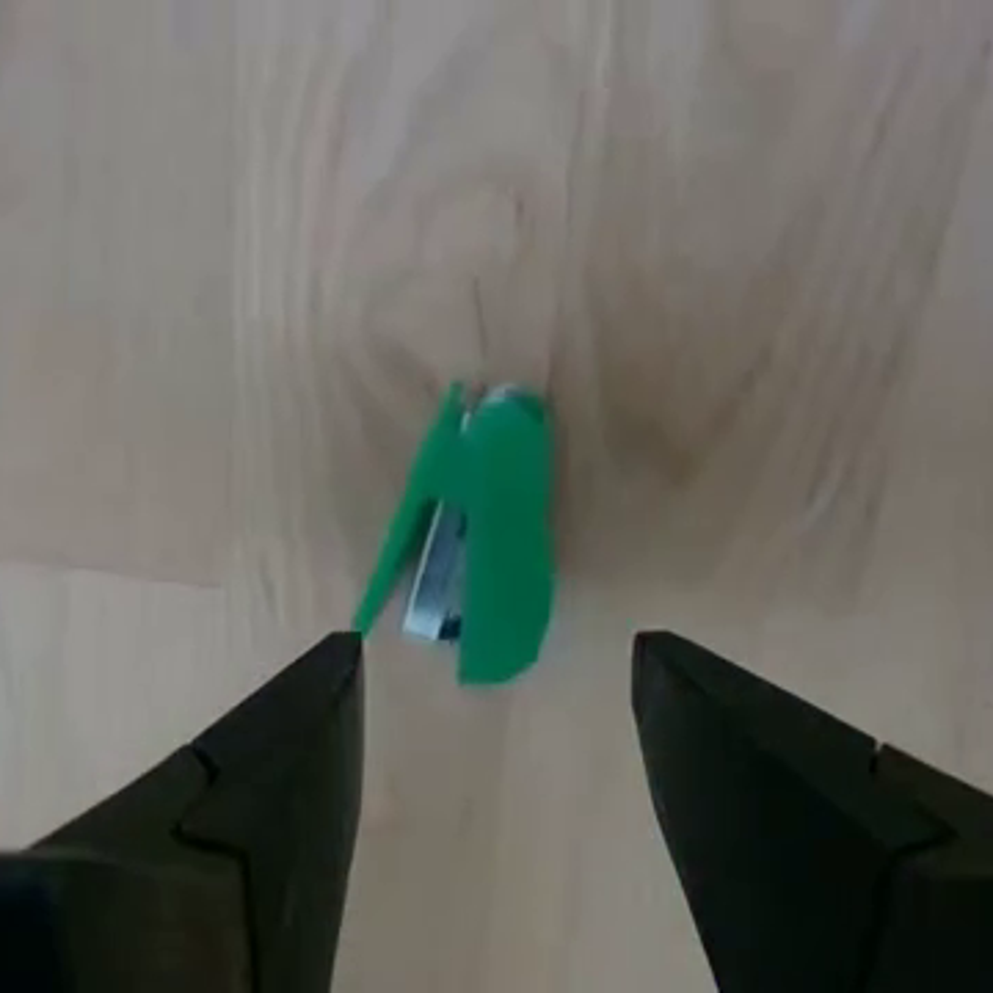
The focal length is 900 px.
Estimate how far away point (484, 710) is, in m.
0.140
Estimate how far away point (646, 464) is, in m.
0.125
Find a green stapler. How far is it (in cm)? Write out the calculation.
Pixel: (473, 533)
Endpoints: (444, 640), (535, 395)
Span in pixels = sqrt((535 - 444)^2 + (640 - 395)^2) = 261 px
True span ≈ 3.6 cm
Distance = focal length * true span / span in pixels = 900 * 3.6 / 261 = 12.4 cm
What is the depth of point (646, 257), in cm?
11.7
